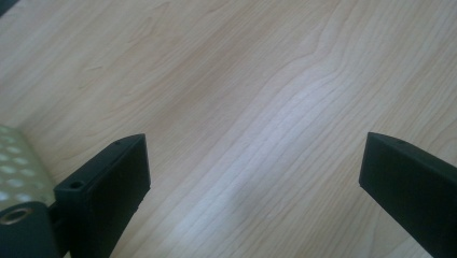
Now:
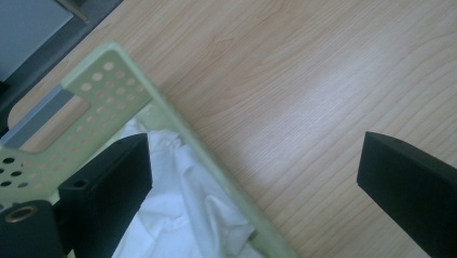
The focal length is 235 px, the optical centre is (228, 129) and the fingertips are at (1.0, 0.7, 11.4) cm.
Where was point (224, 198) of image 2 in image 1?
out of view
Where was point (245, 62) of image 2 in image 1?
[112, 93]
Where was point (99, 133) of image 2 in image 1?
out of view
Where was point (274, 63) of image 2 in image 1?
[141, 93]
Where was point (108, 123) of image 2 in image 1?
out of view
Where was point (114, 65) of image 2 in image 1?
out of view
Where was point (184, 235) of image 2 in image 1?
out of view
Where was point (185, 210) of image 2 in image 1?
out of view
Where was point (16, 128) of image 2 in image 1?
out of view
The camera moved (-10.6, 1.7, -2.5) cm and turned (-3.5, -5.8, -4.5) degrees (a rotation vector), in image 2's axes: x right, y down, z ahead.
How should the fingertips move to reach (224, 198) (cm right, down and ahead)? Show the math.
Match in image 1: out of view, so can't triangulate
Depth by eye ≈ 21.3 cm
Right of the camera = (x - centre x) × depth / focal length = (224 - 228) × 21.3 / 235 = -0.4 cm
Down from the camera = (y - centre y) × depth / focal length = (198 - 129) × 21.3 / 235 = 6.3 cm
From the fingertips = (right, down, depth) - fingertips = (-0.4, 6.3, 21.3) - (1.0, 0.7, 11.4) = (-1.4, 5.6, 9.9) cm
Between the fingers? no
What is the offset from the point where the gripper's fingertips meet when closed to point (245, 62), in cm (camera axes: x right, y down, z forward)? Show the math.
Match in image 1: (112, 93)
Lens distortion: small
Without the rotation = (112, 93) rotated by (3.5, 5.8, 4.5) degrees = (143, 72)
Parallax in x = 143 - 245 = -102 px
Pixels from centre = 143 - 228 = -85 px
Depth = (focal length × move right - pixels from centre × move ahead) / parallax = (235 × (-10.6) - (-85) × (-2.5)) / (-102) = (-2491 - 212.5) / (-102) = -2703.5 / (-102) = 26.5 cm
Right of the camera = (x - centre x) × depth / focal length = (245 - 228) × 26.5 / 235 = 1.9 cm
Down from the camera = (y - centre y) × depth / focal length = (62 - 129) × 26.5 / 235 = -7.6 cm
From the fingertips = (right, down, depth) - fingertips = (1.9, -7.6, 26.5) - (1.0, 0.7, 11.4) = (0.9, -8.3, 15.1) cm
Between the fingers? no
